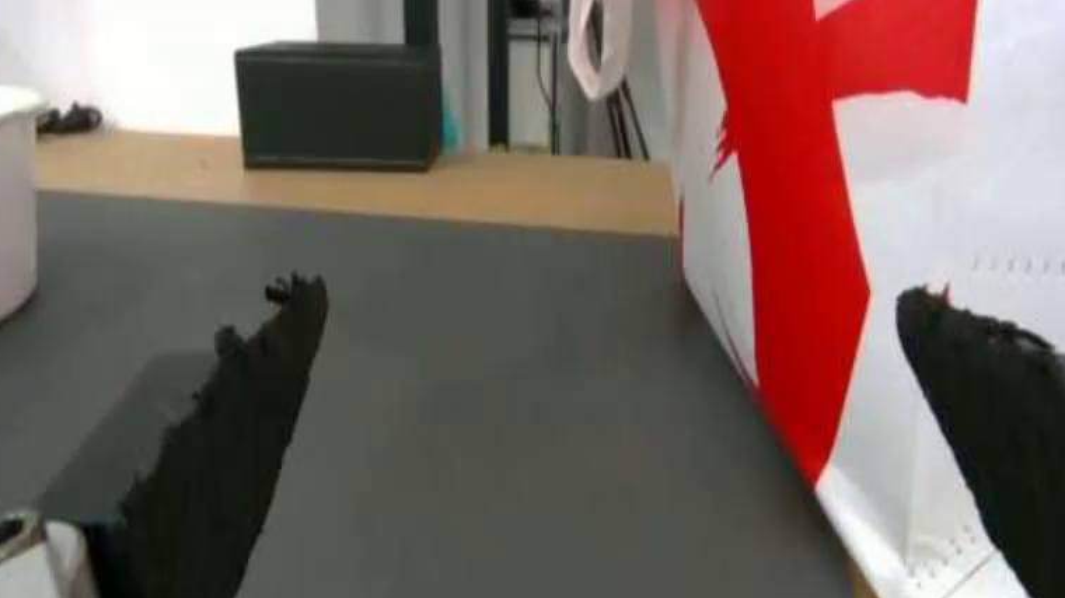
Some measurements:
**Question:** How far off is the black tissue box at (x=320, y=102) from the bag at (x=940, y=11)?
**Answer:** The real-world distance between the bag at (x=940, y=11) and the black tissue box at (x=320, y=102) is approximately 0.646m.

**Question:** depth from camera for the bag at (x=940, y=11)
**Answer:** Relative to the camera, the bag at (x=940, y=11) sits at a depth of 0.193m.

**Question:** So how far away from us is the black tissue box at (x=320, y=102) in this picture?
**Answer:** The depth at the black tissue box at (x=320, y=102) is 0.723m.

**Question:** What's your best estimate of how long the black tissue box at (x=320, y=102) is?
**Answer:** The actual length of the black tissue box at (x=320, y=102) is close to 0.213m.

